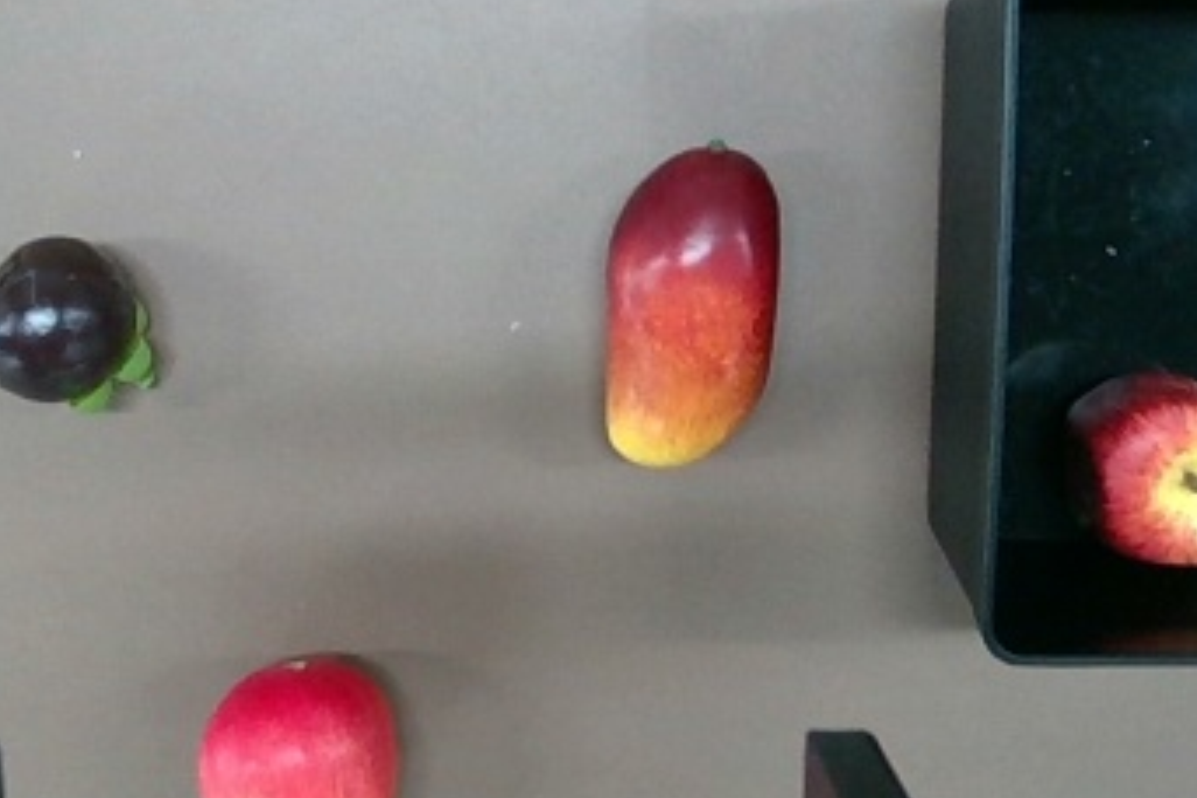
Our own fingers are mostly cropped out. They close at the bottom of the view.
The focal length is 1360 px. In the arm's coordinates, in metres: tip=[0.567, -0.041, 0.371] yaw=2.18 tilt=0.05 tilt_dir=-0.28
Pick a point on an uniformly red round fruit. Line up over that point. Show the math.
Uniformly red round fruit: at (302, 743)
Where the gripper would land: (513, 292)
Gap right in the picture ~ -0.080 m
Gap up in the picture ~ -0.159 m
Picture right, in the arm's axes = (cos(yaw), sin(yaw)) = (cos(2.18), sin(2.18)) = (-0.572, 0.820)
Picture up, in the arm's axes = (-sin(yaw), cos(yaw)) = (-0.820, -0.572)
Move = gap right * picture right + gap up * picture up = -0.080 * (-0.572, 0.820) + (-0.159) * (-0.820, -0.572) = (0.176, 0.025) m
New position = tip + move = (0.567, -0.041) + (0.176, 0.025) = (0.743, -0.016) m
Length of the move = sqrt(0.176**2 + 0.025**2) = 0.178 m
Lined up already (within 0.02 m)? 0.178 >= 0.02, so no
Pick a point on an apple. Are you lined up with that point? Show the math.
Apple: at (1174, 456)
Where the gripper would land: (513, 292)
Gap right in the picture ~ 0.235 m
Gap up in the picture ~ -0.054 m
Picture right, in the arm's axes = (cos(yaw), sin(yaw)) = (cos(2.18), sin(2.18)) = (-0.572, 0.820)
Picture up, in the arm's axes = (-sin(yaw), cos(yaw)) = (-0.820, -0.572)
Move = gap right * picture right + gap up * picture up = 0.235 * (-0.572, 0.820) + (-0.054) * (-0.820, -0.572) = (-0.090, 0.224) m
New position = tip + move = (0.567, -0.041) + (-0.090, 0.224) = (0.477, 0.183) m
Length of the move = sqrt((-0.090)**2 + 0.224**2) = 0.241 m
Lined up (within 0.02 m)? 0.241 >= 0.02, so no
